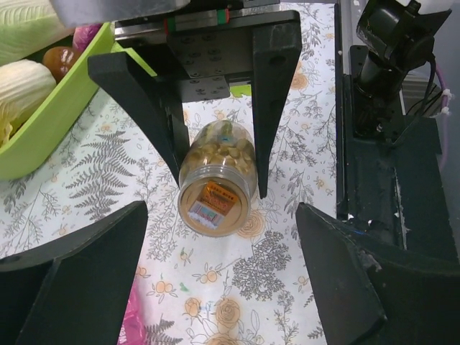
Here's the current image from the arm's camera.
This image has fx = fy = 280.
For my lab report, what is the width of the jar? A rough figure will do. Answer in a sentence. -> The jar is approximately 2 inches in width.
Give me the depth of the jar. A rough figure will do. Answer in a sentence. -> From the lens, the jar is about 6 inches away.
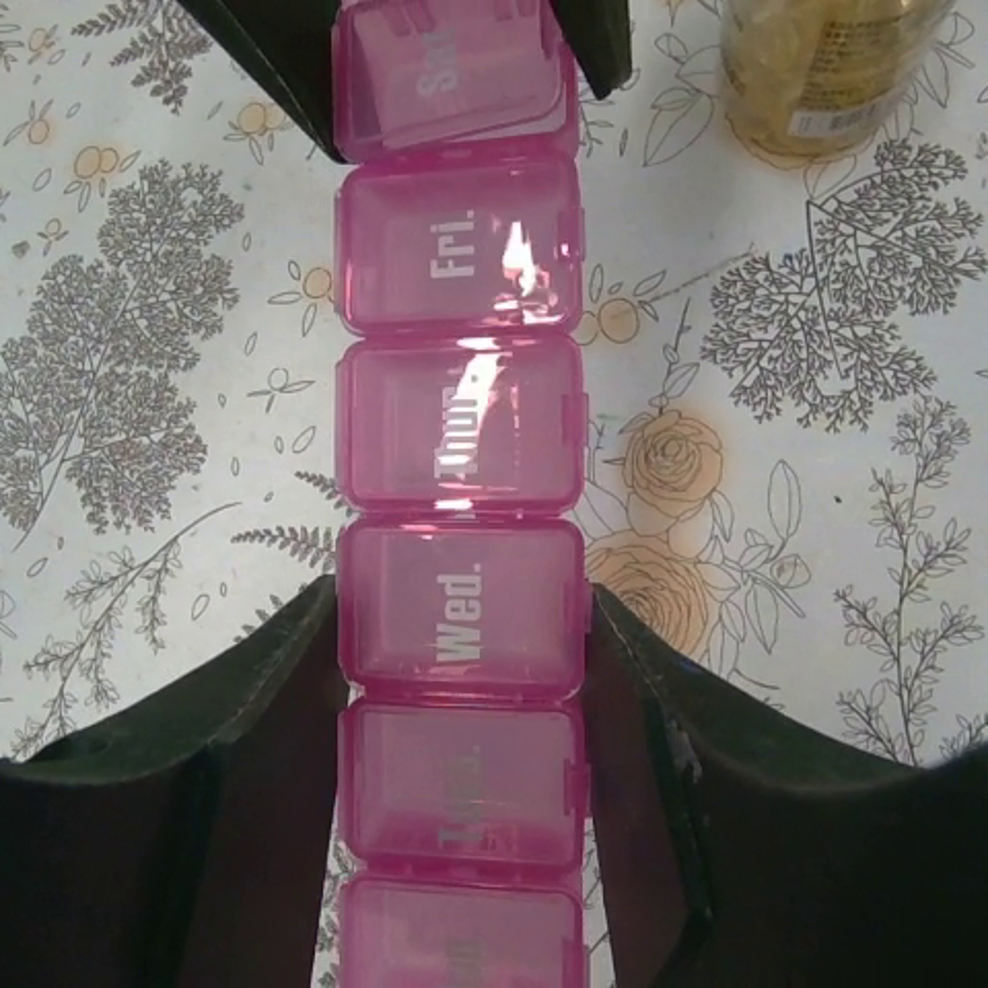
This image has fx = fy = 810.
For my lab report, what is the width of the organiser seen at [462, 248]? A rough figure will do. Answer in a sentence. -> The organiser seen at [462, 248] is approximately 1 inch in width.
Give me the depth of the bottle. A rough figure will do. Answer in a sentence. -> From the lens, the bottle is about 7 inches away.
